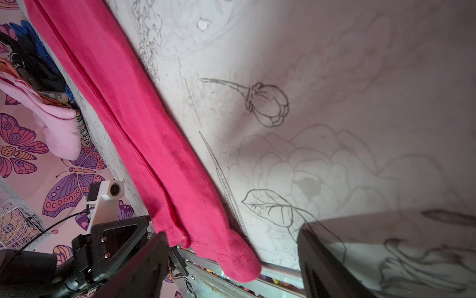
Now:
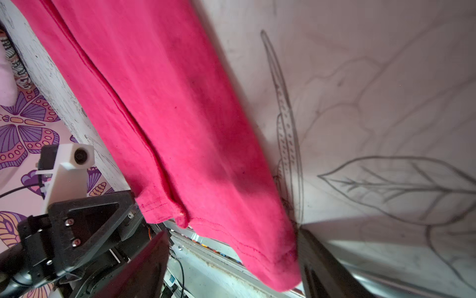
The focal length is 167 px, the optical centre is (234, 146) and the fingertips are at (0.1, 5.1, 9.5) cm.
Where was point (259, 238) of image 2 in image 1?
[225, 246]
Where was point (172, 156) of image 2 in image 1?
[175, 193]
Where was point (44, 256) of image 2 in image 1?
[86, 264]
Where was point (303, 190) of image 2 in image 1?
[239, 211]
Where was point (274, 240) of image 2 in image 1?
[230, 245]
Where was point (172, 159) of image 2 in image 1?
[175, 195]
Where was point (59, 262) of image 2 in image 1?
[95, 269]
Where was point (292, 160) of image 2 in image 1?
[229, 193]
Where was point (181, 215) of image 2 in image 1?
[184, 238]
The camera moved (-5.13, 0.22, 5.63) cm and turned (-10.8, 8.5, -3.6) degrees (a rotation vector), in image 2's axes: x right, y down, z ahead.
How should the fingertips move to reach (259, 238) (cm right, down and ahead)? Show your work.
Match in image 1: (225, 246)
Lens distortion: small
With the camera's turn undone = (225, 246) rotated by (10.8, -8.5, 3.6) degrees = (197, 207)
Parallax in x = 197 − 259 = -62 px
Pixels from centre = 197 − 234 = -37 px
Depth = (focal length × move right − pixels from centre × move ahead) ÷ parallax = (167 × (-5.13) − (-37) × 5.63) ÷ (-62) = (-856.71 − (-208.31)) ÷ (-62) = -648.4 ÷ (-62) = 10.5 cm
Right of the camera ≈ 1.6 cm
Down from the camera ≈ 5.4 cm
From the fingertips = (right, down, depth) − fingertips = (1.6, 5.4, 10.5) − (0.1, 5.1, 9.5) = (1.5, 0.3, 1.0) cm
Would closing now pinch that exact spot? maybe
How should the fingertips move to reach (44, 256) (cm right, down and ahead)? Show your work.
Match in image 1: (86, 264)
Lens distortion: small, but non-square pixels can throw off triangulation
Depth ≈ 16.4 cm
Right of the camera ≈ -18.7 cm
Down from the camera ≈ 10.1 cm
From the fingertips = (right, down, depth) − fingertips = (-18.7, 10.1, 16.4) − (0.1, 5.1, 9.5) = (-18.8, 5.0, 6.9) cm
Would closing now pinch that exact spot? no
